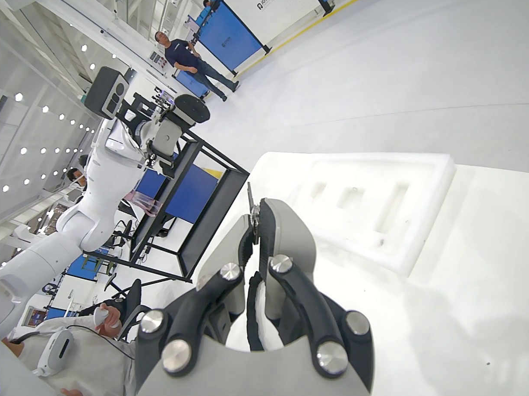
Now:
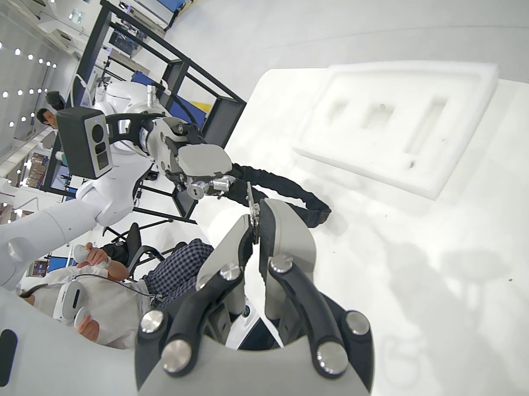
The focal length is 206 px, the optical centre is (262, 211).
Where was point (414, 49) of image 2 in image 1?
[398, 129]
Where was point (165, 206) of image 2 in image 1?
[169, 265]
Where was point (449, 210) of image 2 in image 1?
[421, 287]
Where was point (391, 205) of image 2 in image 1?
[368, 280]
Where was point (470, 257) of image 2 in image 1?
[445, 338]
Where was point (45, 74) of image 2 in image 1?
[82, 137]
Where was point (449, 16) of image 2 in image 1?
[428, 100]
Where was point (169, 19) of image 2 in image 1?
hidden
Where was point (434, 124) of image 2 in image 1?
[398, 206]
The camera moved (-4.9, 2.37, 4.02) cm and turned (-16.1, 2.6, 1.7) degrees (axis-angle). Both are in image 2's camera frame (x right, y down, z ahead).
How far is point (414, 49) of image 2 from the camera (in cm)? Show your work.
Match in image 1: (398, 129)
Lens distortion: too large to triangulate
Depth ≈ 93.0 cm
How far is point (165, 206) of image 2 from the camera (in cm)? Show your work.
Match in image 1: (169, 265)
Lens distortion: small
With the camera's turn undone = (169, 265) rotated by (16.1, -2.6, -1.7) degrees = (162, 209)
Parallax in x = 162 - 165 = -3 px, too small to triangulate
Depth ≈ 250.7 cm
